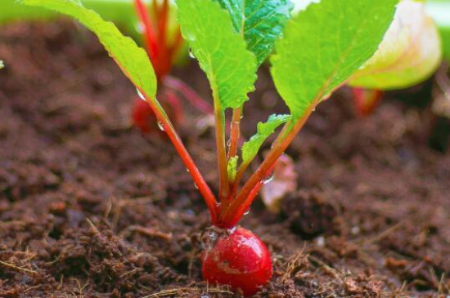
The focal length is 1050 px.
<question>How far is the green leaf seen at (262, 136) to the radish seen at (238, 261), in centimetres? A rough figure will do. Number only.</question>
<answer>5</answer>
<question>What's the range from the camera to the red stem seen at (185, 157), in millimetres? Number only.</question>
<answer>381</answer>
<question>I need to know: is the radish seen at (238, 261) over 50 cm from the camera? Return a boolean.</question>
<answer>False</answer>
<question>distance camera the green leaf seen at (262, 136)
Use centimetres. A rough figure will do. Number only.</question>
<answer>36</answer>
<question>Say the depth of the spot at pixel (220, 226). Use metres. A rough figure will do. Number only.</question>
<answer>0.39</answer>
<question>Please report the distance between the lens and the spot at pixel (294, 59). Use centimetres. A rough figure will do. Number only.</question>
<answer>35</answer>
